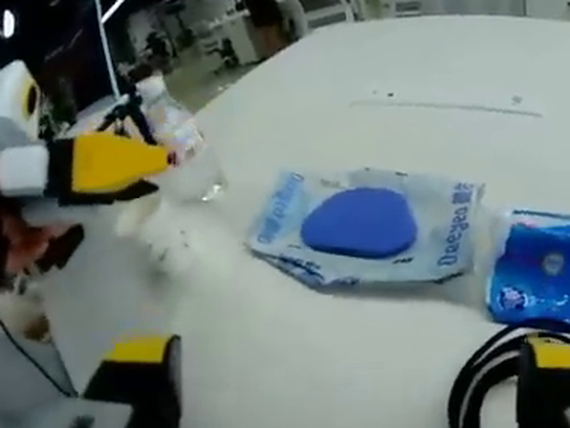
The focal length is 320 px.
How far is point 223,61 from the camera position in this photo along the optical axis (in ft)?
14.50

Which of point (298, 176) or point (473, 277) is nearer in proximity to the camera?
point (473, 277)

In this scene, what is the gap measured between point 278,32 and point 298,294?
3.60 metres

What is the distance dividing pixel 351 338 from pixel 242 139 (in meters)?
0.40

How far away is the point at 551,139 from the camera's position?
25.9 centimetres

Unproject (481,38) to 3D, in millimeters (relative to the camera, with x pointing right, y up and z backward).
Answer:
(419, 396, -524)

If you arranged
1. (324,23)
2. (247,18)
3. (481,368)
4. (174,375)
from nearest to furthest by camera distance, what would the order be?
(174,375) → (481,368) → (324,23) → (247,18)

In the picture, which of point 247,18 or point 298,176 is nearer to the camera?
point 298,176

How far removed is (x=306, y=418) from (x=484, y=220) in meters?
0.22

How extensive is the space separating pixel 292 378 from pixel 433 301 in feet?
0.40

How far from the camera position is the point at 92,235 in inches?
21.08

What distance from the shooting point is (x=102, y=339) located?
328 mm

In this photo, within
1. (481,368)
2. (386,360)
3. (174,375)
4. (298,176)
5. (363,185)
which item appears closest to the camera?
(174,375)

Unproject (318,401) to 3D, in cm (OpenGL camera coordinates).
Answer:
(1.8, -13.3, -19.6)

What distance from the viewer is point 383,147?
0.37 metres

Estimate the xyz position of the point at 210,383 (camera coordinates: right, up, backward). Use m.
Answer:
(-0.069, -0.142, -0.238)

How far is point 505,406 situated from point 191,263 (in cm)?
33.2

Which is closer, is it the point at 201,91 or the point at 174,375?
the point at 174,375

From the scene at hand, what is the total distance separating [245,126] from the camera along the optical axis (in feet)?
1.88

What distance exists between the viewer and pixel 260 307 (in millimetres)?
274

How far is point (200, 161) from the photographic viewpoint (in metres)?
0.40

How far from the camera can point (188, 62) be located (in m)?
5.05

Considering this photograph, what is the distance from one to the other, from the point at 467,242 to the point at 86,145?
238mm
